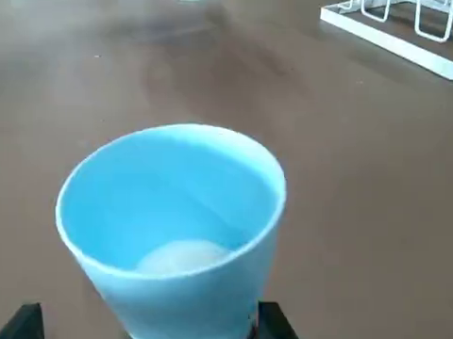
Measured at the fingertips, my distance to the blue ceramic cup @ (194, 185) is 6 centimetres.
